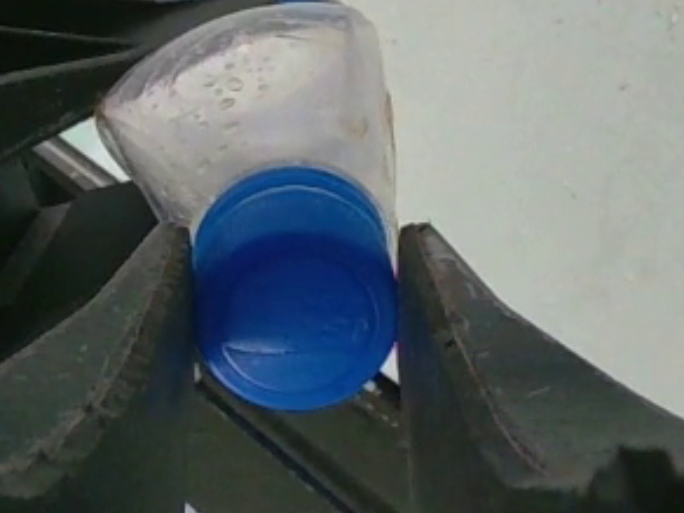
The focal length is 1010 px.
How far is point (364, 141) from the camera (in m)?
0.173
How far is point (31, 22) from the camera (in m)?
0.249
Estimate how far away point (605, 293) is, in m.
0.384
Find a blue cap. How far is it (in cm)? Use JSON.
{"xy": [291, 247], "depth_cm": 13.6}
